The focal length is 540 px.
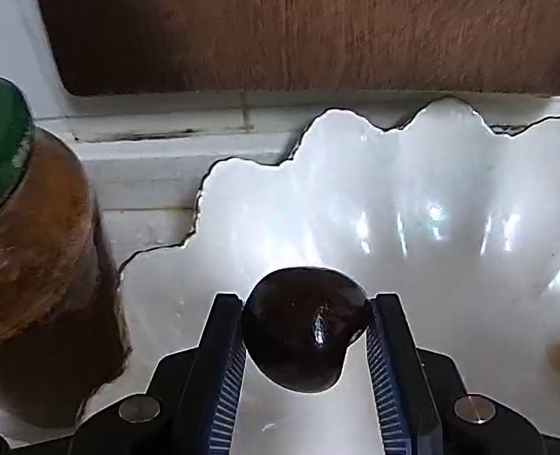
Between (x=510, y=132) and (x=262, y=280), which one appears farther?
(x=510, y=132)

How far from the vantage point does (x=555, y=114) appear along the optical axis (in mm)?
278

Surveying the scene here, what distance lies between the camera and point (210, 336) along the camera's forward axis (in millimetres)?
105

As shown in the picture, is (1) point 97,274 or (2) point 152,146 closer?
(1) point 97,274

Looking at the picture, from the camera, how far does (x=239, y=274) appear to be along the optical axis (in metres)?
0.240

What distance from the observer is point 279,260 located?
25.1 cm

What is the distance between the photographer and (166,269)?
0.701 ft

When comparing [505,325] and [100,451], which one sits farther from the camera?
[505,325]

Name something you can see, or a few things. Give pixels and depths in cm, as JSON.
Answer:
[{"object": "white scalloped plate", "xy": [486, 190], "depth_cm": 26.8}, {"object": "dark glossy plum", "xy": [302, 337], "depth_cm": 11.1}]

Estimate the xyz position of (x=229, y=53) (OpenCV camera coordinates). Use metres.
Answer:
(-0.022, -0.073, 0.219)

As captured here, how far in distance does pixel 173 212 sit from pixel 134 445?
0.822 ft

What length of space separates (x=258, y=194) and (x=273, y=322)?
0.444ft

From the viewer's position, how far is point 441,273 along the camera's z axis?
0.876ft

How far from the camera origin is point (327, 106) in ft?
0.899

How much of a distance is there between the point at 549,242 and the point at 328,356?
0.199 m

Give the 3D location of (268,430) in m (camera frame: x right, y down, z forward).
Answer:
(-0.006, 0.089, 0.223)

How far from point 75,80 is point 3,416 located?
172mm

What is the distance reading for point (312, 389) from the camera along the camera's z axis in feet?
0.390
